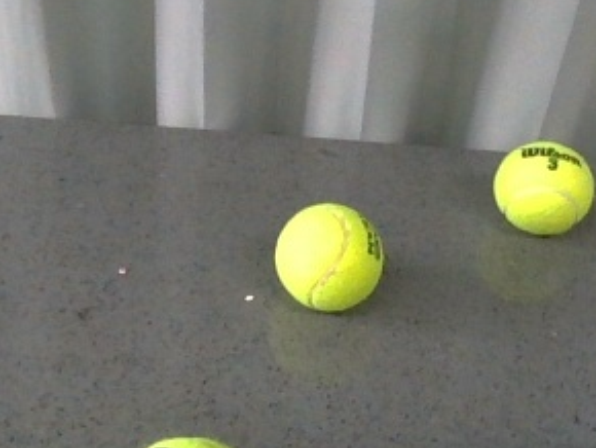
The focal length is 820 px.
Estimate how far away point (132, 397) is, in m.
0.451
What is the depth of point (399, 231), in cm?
60.5
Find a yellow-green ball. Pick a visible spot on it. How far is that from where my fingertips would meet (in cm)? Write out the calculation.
Where the fingertips would meet: at (299, 349), depth ≈ 10.2 cm
Yellow-green ball: at (545, 179), depth ≈ 58.2 cm
Ahead = object depth − fingertip depth = 58.2 − 10.2 = 48.0 cm
Right of the fingertips ≈ 21.7 cm
Down from the fingertips ≈ -1.9 cm
Distance = √(ahead² + right² + down²) = √(48.0² + 21.7² + (-1.9)²) = 52.7 cm
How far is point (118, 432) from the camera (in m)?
0.429
